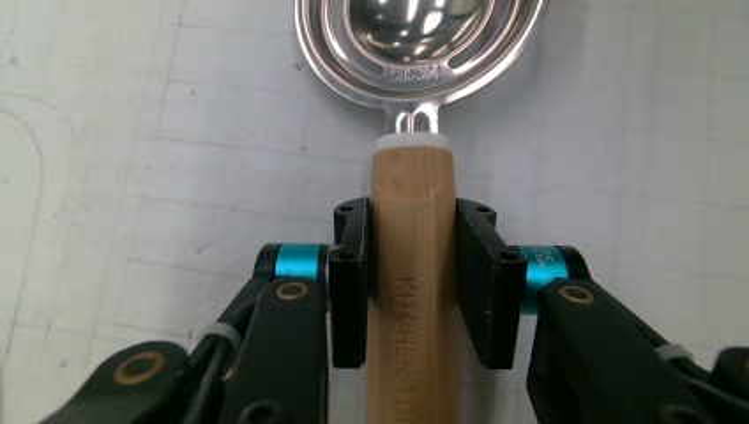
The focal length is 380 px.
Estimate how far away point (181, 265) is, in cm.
11.5
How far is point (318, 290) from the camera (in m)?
0.07
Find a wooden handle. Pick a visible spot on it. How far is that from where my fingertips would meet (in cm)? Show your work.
Where the fingertips would meet: pixel (409, 233), depth ~ 11.2 cm
Wooden handle: pixel (412, 265), depth ~ 8.2 cm
Ahead = object depth - fingertip depth = 8.2 - 11.2 = -3.0 cm
Right of the fingertips ~ -0.2 cm
Down from the fingertips ~ 0.5 cm
Total distance = sqrt(ahead**2 + right**2 + down**2) = sqrt((-3.0)**2 + (-0.2)**2 + 0.5**2) = 3.0 cm
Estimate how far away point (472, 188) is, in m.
0.11
